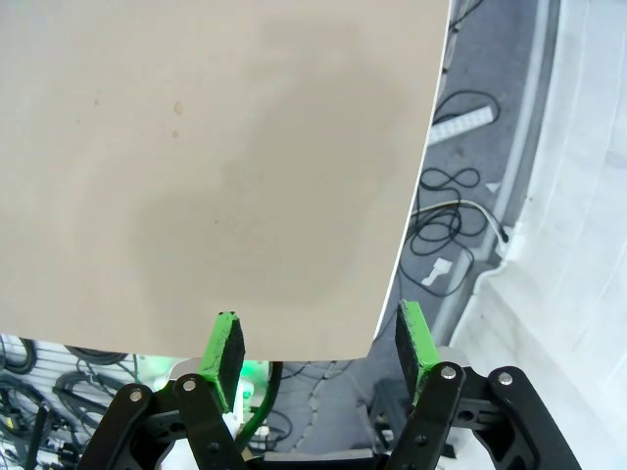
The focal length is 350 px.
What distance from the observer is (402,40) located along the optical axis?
0.874 ft

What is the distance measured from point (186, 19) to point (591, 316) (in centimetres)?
135.0

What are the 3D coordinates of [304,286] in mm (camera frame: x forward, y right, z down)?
(368, -10, 46)

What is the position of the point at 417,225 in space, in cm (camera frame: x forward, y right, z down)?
(146.5, 44.0, -6.9)

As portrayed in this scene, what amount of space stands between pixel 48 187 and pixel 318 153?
26.6 centimetres

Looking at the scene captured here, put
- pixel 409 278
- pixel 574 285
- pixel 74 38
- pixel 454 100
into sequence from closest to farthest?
1. pixel 74 38
2. pixel 574 285
3. pixel 454 100
4. pixel 409 278

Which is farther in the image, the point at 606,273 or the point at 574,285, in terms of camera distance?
the point at 574,285

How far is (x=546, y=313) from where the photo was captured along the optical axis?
116.0 centimetres

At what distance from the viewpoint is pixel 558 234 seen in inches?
44.76

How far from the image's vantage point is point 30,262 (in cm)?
30.6

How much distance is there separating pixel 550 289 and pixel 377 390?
1.044 metres

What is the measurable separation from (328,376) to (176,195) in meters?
1.603

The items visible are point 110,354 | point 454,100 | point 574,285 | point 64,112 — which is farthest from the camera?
point 454,100

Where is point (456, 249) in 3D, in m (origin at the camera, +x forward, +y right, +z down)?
(1.551, 0.653, 0.034)

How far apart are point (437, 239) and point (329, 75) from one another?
135.3 cm

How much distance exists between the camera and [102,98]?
251 mm

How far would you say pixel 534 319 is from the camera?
120.8cm

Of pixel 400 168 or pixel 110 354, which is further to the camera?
pixel 110 354

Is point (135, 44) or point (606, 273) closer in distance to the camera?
point (135, 44)

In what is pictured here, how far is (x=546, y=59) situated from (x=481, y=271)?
3.330ft

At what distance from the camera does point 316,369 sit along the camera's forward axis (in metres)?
1.688

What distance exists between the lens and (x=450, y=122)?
1.258m

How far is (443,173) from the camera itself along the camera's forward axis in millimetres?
1370
